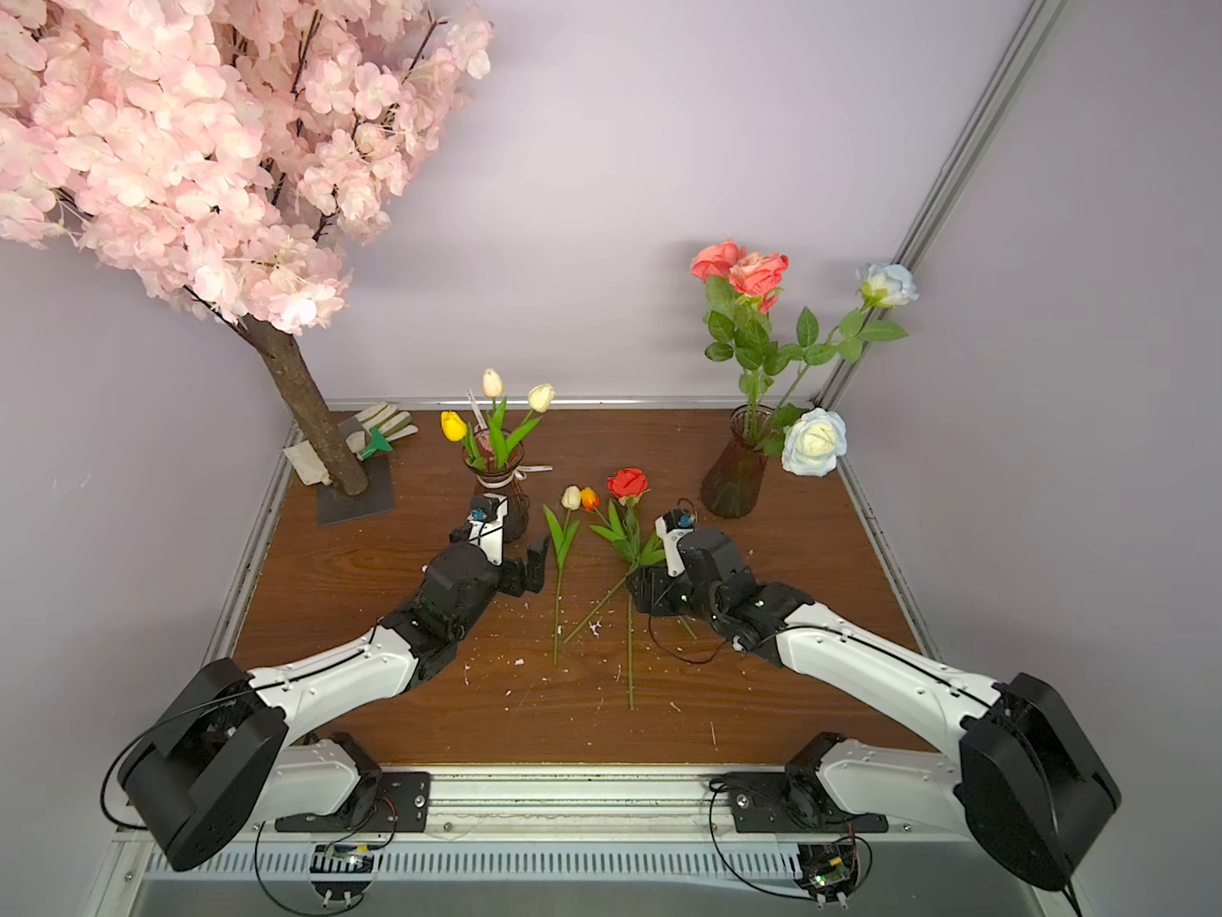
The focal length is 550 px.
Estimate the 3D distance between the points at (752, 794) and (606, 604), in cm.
32.6
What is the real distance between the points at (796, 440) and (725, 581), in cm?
21.3
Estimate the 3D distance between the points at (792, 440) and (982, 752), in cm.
38.5
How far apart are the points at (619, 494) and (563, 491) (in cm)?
10.6
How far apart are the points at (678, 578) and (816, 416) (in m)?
0.28
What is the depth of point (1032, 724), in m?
0.45
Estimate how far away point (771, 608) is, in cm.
61.0
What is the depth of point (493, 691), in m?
0.85
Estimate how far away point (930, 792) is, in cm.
49.8
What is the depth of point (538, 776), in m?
0.78
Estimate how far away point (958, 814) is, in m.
0.47
